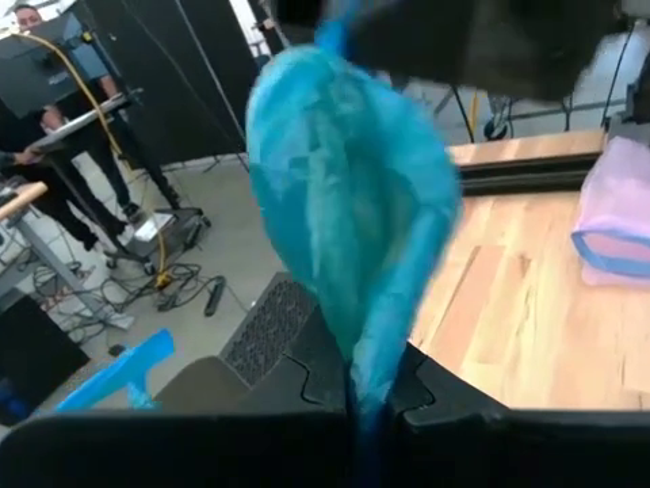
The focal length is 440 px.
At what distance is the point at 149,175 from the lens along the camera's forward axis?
2988 millimetres

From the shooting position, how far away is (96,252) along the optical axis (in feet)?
10.016

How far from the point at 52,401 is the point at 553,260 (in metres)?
2.321

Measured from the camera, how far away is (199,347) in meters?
1.953

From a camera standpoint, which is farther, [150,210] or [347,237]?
[150,210]

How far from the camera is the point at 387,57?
0.101 metres

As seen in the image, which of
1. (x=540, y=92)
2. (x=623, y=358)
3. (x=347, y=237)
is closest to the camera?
(x=347, y=237)

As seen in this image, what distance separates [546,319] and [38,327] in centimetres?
224.2

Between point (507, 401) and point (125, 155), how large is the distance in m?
2.750

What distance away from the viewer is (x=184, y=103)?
348.0cm

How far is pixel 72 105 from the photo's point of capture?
91.72 inches

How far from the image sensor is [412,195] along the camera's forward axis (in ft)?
0.273

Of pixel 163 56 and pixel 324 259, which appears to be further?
pixel 163 56

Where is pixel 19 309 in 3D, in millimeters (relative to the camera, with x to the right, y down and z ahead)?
(-1410, 303, 1948)

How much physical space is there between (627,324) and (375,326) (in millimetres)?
475

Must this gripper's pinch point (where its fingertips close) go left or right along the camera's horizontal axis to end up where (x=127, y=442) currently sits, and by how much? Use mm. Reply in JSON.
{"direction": "left", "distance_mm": 21}

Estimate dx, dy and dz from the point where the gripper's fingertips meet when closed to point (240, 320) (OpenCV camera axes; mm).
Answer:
(-397, 332, 1895)

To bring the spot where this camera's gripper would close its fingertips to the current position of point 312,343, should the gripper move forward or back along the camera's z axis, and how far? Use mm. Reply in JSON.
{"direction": "back", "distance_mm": 31}

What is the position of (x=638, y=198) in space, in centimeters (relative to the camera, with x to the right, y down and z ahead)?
(35.4, -5.1, 50.7)

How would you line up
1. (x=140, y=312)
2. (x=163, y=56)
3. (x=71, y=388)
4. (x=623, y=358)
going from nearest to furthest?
(x=623, y=358) → (x=71, y=388) → (x=140, y=312) → (x=163, y=56)

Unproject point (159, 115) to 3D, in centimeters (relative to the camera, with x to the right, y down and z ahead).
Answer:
(-139.3, -107.3, 362.0)

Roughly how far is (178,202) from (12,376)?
5.236ft

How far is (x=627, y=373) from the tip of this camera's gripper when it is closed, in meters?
0.412

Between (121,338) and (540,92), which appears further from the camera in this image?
(121,338)

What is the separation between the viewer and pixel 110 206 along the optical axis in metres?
2.827

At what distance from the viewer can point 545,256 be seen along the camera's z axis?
1.837 feet

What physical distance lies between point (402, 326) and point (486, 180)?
70.1 cm
